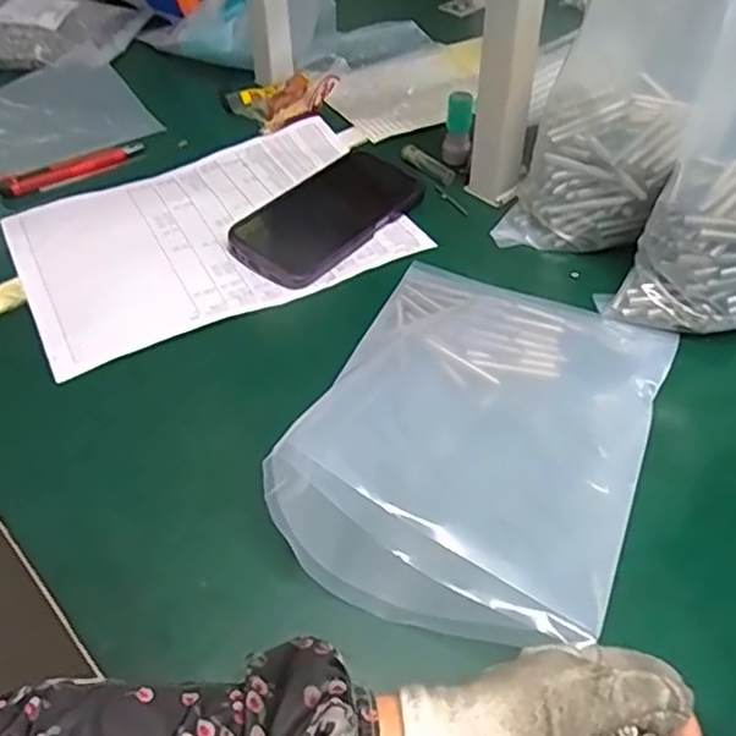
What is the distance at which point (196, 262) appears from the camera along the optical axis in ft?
1.821

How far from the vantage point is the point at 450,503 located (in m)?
0.341

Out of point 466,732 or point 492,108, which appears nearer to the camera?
point 466,732

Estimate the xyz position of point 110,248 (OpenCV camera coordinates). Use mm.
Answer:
(-200, -93, 565)

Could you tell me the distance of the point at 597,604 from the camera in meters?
0.321

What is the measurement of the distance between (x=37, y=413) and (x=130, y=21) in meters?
0.682

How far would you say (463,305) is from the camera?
0.490 meters

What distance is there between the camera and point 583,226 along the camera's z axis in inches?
21.76

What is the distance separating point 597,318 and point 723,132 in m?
0.153

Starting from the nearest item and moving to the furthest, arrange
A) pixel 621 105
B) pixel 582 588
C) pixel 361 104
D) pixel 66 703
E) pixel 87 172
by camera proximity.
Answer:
pixel 66 703
pixel 582 588
pixel 621 105
pixel 87 172
pixel 361 104

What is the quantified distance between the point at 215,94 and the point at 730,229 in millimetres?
555

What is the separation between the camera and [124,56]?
85.7cm

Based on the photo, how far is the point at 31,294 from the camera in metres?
0.536

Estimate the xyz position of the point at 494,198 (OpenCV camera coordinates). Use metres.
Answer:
(0.107, -0.144, 0.616)

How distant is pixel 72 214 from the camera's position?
0.610 metres

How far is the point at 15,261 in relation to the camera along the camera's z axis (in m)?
0.562

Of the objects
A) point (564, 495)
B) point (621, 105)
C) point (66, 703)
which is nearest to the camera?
point (66, 703)

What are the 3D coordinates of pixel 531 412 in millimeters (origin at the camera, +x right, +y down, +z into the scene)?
(98, 27, 434)

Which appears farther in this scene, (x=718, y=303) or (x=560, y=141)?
(x=560, y=141)

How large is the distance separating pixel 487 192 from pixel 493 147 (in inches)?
1.69

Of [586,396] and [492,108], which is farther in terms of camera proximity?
[492,108]

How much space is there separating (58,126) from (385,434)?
0.567m

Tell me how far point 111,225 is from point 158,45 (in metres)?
0.391
